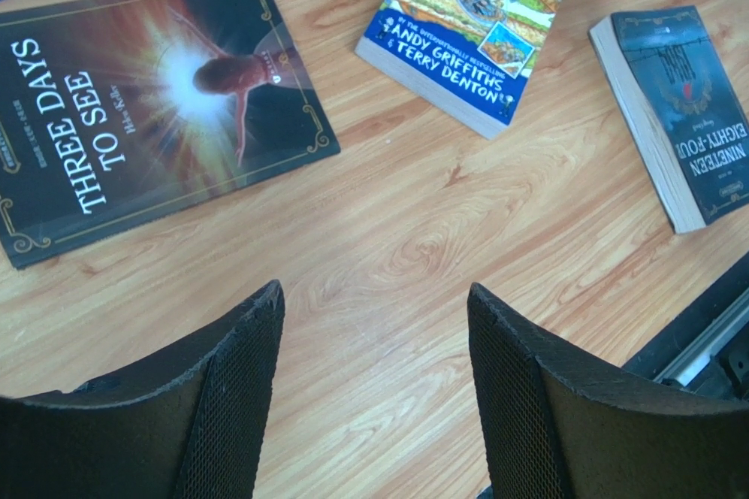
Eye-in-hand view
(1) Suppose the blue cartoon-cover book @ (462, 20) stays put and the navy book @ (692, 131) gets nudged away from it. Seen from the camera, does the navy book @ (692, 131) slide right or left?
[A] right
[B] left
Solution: A
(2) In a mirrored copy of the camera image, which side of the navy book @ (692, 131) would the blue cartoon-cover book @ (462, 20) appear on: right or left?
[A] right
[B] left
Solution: A
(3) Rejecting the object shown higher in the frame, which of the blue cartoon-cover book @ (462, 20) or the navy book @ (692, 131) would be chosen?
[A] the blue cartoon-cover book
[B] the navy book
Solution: B
